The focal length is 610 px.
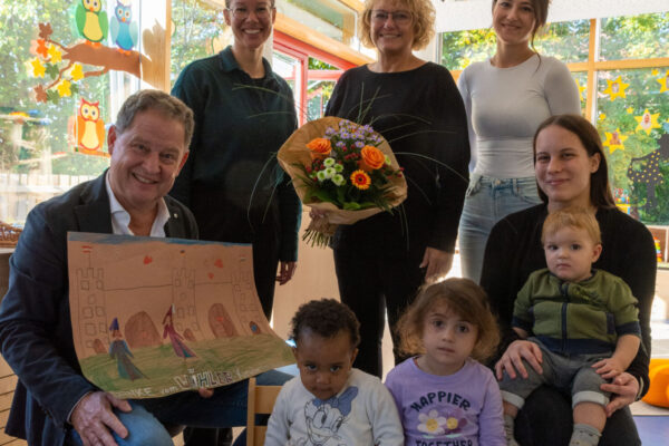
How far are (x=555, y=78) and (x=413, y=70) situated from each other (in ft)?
2.26

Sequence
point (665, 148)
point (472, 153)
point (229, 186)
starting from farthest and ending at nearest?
1. point (665, 148)
2. point (472, 153)
3. point (229, 186)

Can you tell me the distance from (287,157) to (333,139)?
0.57 ft

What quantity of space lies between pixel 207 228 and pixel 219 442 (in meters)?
0.83

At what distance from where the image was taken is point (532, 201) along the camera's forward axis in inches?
97.8

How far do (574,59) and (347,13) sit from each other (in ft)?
10.2

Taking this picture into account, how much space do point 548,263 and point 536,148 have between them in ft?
1.28

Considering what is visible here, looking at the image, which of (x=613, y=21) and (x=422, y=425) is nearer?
(x=422, y=425)

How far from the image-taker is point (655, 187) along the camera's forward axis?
7.37m

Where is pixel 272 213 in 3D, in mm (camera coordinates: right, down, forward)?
(-245, -37, 2408)

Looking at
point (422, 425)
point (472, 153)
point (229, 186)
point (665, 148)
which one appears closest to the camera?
point (422, 425)

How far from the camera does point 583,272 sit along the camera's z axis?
1.85 metres

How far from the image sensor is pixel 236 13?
7.72ft

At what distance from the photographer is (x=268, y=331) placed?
1.85 m

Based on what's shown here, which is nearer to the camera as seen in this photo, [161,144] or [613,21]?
[161,144]

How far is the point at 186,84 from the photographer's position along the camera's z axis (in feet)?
7.63

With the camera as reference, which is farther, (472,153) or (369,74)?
(472,153)

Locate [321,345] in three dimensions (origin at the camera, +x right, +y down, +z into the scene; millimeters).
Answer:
(-32, 309, 1542)

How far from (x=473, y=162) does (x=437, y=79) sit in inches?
28.3

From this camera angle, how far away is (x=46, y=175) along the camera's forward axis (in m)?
3.19

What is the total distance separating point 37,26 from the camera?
3064 millimetres

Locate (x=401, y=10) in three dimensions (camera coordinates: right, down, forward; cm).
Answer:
(25, -78, 224)

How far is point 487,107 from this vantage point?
2631 mm
